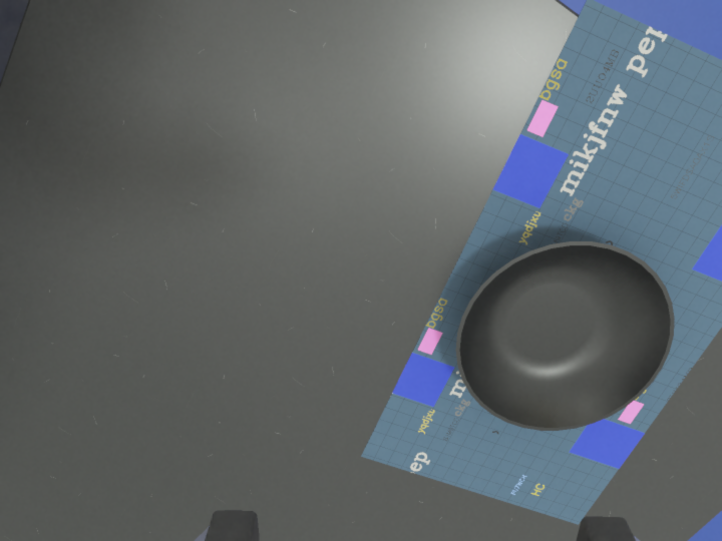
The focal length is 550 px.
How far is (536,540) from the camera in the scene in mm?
536

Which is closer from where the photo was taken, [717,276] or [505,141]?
[505,141]

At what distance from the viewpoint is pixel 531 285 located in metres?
0.428

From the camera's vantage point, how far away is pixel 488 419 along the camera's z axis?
18.95 inches

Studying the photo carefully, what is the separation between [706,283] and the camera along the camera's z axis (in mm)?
432

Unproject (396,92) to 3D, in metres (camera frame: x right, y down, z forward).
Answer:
(0.024, -0.122, 0.378)

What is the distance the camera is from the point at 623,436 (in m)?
0.488

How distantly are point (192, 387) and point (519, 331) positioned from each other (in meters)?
0.277

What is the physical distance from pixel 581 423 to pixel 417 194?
22.4cm

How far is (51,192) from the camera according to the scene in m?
0.405

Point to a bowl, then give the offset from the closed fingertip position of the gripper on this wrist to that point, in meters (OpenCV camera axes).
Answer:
(565, 336), offset (0.154, 0.007, 0.347)

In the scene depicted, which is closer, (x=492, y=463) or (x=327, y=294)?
(x=327, y=294)

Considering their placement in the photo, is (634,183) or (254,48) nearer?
(254,48)

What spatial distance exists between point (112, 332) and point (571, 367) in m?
0.375

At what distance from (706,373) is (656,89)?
0.798 feet

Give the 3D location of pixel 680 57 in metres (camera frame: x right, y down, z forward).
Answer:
(0.213, -0.142, 0.369)

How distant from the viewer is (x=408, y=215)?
41.2cm

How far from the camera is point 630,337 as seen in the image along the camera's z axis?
1.421 ft
